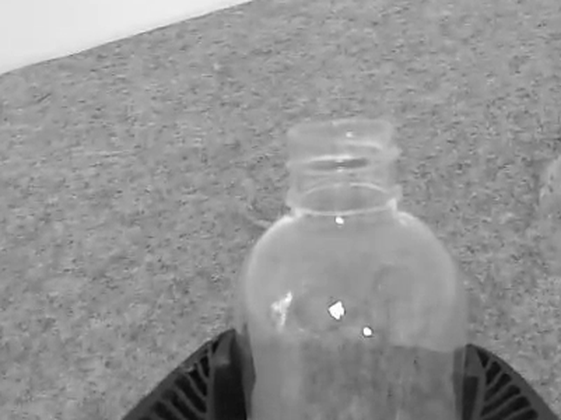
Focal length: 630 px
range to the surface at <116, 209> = 13.4 inches
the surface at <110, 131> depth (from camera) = 14.9 inches
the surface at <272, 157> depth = 13.8 inches
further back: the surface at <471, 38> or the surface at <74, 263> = the surface at <471, 38>
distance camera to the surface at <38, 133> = 15.1 inches
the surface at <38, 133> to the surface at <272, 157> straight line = 5.4 inches
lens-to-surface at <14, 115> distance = 15.6 inches
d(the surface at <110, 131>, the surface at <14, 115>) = 2.4 inches
